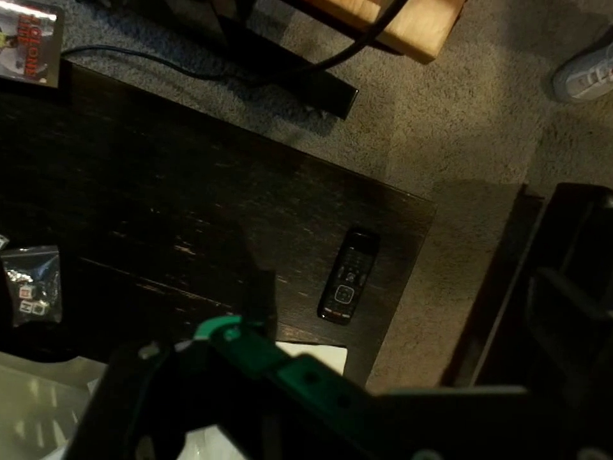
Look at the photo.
Which is further off, the point at (124, 63) or the point at (53, 114)?
A) the point at (53, 114)
B) the point at (124, 63)
B

So how far is the point at (60, 29) from the black remote @ (350, 276)?
A) 54.9 cm
B) 218.1 cm
C) 109.4 cm
A

Say the depth of the black remote @ (350, 276).
A) 138.8 cm
B) 74.9 cm
B

From the camera's point of view, is the point at (612, 78) or the point at (5, 56) farther away?
A) the point at (612, 78)
B) the point at (5, 56)
A

Say the depth of the point at (60, 29).
A) 44.1 cm
B) 65.7 cm
B

Along the viewing direction, how far away is the point at (11, 233)?
A) 144.1 cm
B) 70.8 cm
B

